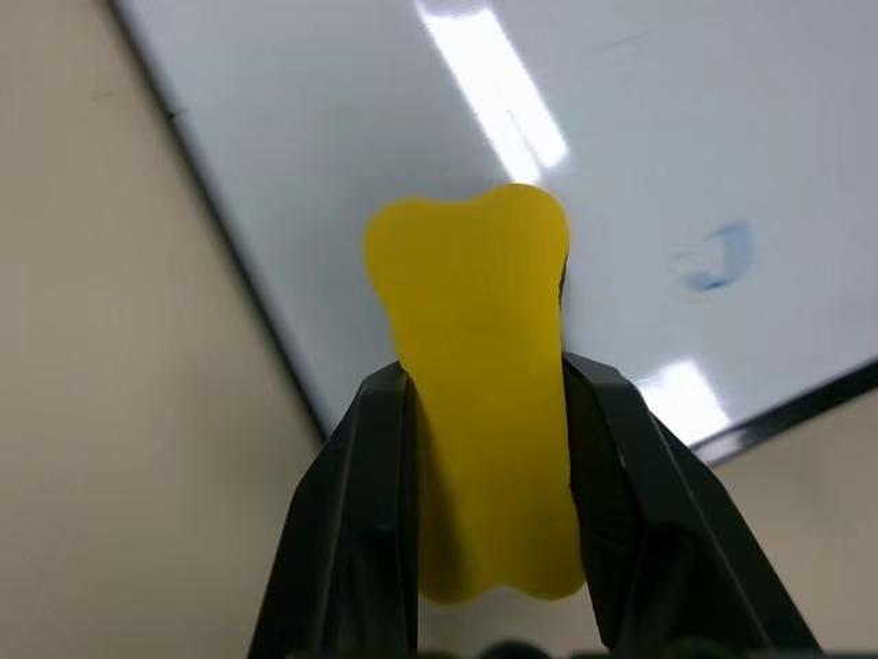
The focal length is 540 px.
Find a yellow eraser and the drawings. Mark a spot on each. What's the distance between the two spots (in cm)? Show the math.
Yellow eraser: at (472, 385), depth ≈ 8.5 cm
Drawings: at (716, 257), depth ≈ 10.3 cm
Difference across the image ≈ 5.3 cm
Depth difference = 10.3 − 8.5 = 1.8 cm
Straight-line distance = √(difference across the image² + depth difference²) = √(5.3² + 1.8²) = 5.6 cm
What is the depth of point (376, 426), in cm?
7.3
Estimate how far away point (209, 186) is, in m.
0.116
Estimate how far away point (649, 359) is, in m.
0.104
